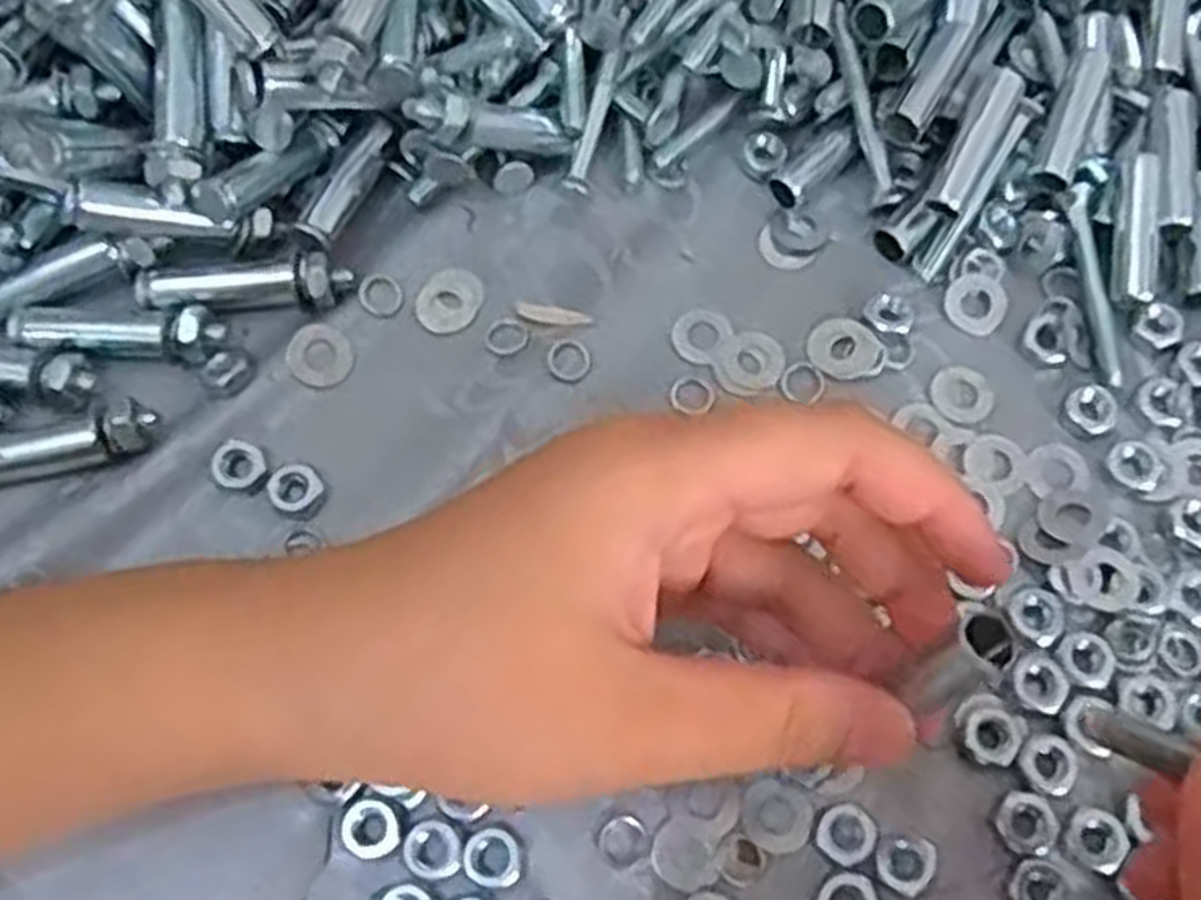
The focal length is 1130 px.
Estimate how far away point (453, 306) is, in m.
0.304
